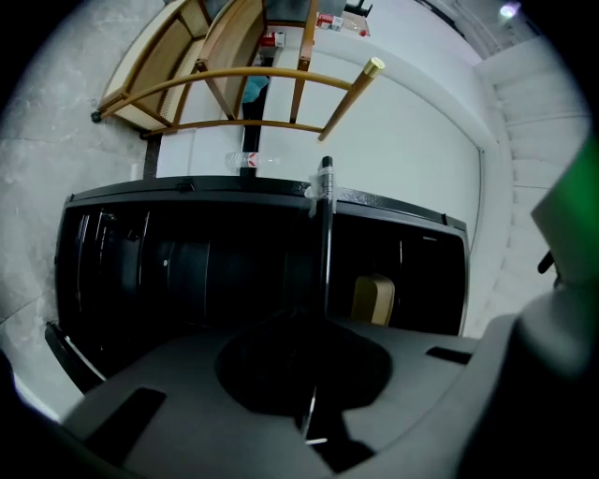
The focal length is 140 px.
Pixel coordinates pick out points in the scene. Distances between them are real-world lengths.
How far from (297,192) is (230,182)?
0.08 m

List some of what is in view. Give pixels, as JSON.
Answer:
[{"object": "shelf", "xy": [243, 72]}, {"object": "white end cap", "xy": [322, 184]}]

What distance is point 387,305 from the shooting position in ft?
0.91

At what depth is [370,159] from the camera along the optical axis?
0.66 meters

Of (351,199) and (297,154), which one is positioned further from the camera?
(297,154)

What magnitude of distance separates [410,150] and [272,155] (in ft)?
2.75

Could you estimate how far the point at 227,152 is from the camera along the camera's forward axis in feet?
1.79

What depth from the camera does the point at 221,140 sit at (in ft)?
1.64

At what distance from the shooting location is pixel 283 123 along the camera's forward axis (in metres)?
0.41

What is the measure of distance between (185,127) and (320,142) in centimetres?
60.1

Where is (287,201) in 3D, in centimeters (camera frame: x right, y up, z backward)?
(-1.3, 4.0, -14.9)

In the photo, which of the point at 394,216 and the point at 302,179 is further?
the point at 302,179

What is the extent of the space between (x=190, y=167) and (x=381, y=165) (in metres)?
0.93

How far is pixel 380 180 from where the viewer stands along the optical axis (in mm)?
691

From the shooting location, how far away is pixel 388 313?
27.8 centimetres

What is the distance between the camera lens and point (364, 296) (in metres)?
0.31

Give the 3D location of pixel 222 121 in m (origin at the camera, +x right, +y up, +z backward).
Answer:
(-0.279, 0.425, -0.385)
